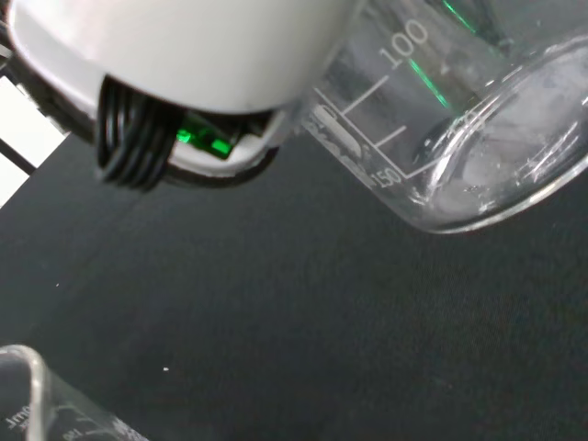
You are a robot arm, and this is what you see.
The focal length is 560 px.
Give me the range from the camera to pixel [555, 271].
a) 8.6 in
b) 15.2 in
a) 8.6 in
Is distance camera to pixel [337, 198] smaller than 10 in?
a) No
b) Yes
a) No
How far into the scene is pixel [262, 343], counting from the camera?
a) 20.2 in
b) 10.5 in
b) 10.5 in
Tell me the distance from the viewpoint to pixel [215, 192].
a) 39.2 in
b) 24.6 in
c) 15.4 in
c) 15.4 in
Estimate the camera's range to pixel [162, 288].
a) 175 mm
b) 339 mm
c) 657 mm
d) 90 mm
b) 339 mm
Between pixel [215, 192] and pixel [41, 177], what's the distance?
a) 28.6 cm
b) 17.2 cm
a) 28.6 cm
